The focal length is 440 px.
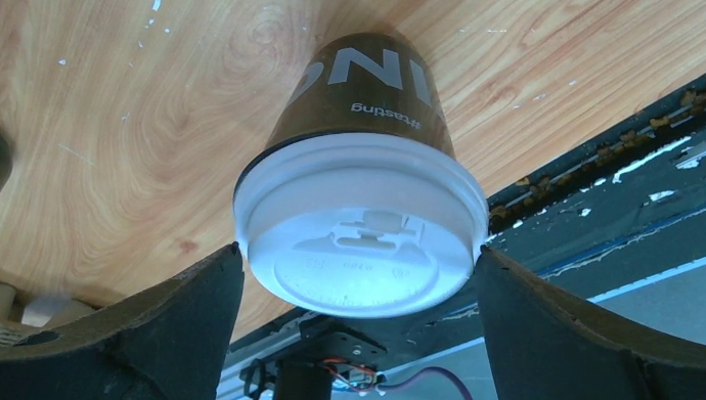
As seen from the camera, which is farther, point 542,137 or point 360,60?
point 542,137

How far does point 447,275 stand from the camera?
14.2cm

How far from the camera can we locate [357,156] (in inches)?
4.96

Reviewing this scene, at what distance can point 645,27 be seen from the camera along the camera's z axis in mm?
192

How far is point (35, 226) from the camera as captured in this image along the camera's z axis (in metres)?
0.350

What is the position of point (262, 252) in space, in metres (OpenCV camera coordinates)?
(-0.028, 0.016, 0.136)

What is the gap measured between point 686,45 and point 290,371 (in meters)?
0.431

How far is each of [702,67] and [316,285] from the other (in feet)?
0.682

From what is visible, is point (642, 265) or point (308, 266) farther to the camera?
point (642, 265)

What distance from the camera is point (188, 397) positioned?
101mm

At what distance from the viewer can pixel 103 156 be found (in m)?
0.283

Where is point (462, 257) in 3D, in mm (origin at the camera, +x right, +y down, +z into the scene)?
(34, 18, 136)

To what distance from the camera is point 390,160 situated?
12.6 centimetres

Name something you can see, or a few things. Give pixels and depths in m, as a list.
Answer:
- lidded cup (361, 227): 0.126 m

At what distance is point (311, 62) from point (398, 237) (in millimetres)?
110

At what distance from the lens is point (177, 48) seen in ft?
0.725

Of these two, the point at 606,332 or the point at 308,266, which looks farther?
the point at 308,266

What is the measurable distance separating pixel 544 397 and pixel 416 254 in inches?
2.13
